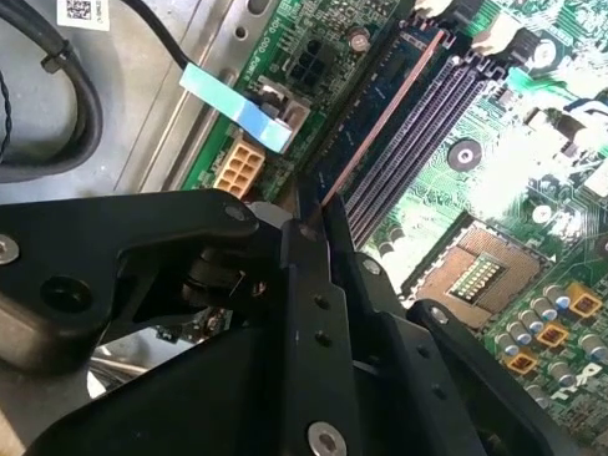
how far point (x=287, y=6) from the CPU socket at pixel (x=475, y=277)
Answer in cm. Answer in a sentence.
In the real scene, point (x=287, y=6) and the CPU socket at pixel (x=475, y=277) are separated by 12.5 centimetres, point to point.
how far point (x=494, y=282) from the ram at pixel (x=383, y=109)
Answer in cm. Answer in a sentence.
In the real scene, point (x=494, y=282) and the ram at pixel (x=383, y=109) are separated by 10.1 centimetres, point to point.
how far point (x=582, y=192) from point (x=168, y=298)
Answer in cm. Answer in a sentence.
In the real scene, point (x=582, y=192) and point (x=168, y=298) are separated by 15.5 centimetres, point to point.
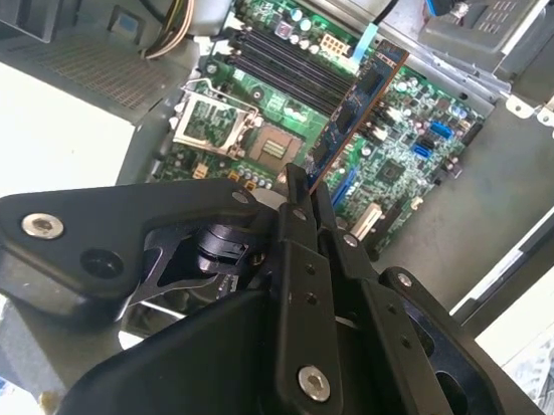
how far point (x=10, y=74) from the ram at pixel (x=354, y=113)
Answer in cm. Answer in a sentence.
In the real scene, point (x=10, y=74) and the ram at pixel (x=354, y=113) are separated by 17.7 centimetres, point to point.
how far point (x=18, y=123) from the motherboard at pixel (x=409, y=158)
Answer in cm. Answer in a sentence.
In the real scene, point (x=18, y=123) and the motherboard at pixel (x=409, y=158) are separated by 31.1 centimetres, point to point.
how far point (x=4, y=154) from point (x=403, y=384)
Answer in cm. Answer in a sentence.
In the real scene, point (x=4, y=154) and point (x=403, y=384) are separated by 24.3 centimetres, point to point.
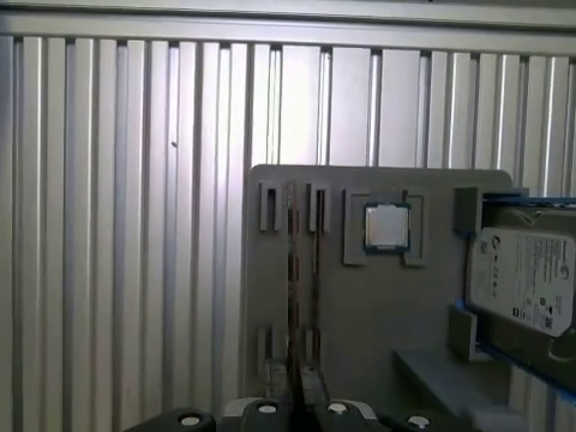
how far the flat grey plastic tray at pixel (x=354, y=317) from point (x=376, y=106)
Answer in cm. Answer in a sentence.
In the real scene, the flat grey plastic tray at pixel (x=354, y=317) and point (x=376, y=106) are separated by 16.4 centimetres, point to point.
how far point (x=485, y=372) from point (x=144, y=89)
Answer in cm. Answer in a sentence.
In the real scene, point (x=485, y=372) and point (x=144, y=89) are separated by 34.7 centimetres, point to point.
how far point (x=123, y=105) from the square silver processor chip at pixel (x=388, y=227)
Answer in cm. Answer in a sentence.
In the real scene, point (x=123, y=105) and the square silver processor chip at pixel (x=388, y=227) are separated by 22.2 centimetres, point to point.
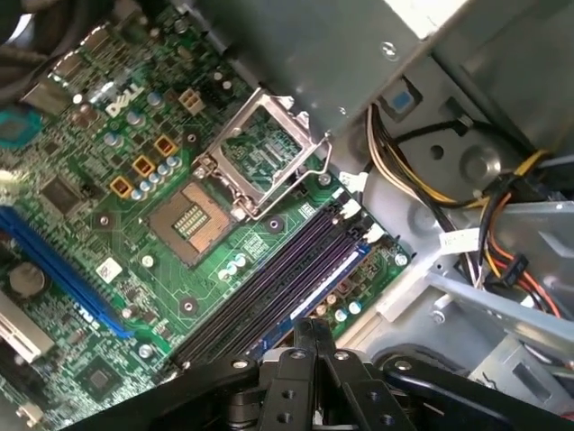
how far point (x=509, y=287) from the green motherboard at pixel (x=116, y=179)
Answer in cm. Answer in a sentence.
In the real scene, point (x=509, y=287) and the green motherboard at pixel (x=116, y=179) are separated by 24.3 centimetres, point to point.
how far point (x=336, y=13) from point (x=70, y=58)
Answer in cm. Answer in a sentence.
In the real scene, point (x=336, y=13) and point (x=70, y=58) are separated by 18.6 centimetres, point to point.
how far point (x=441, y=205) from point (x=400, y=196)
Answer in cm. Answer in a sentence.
In the real scene, point (x=441, y=205) and point (x=400, y=196) are separated by 2.6 centimetres, point to point.
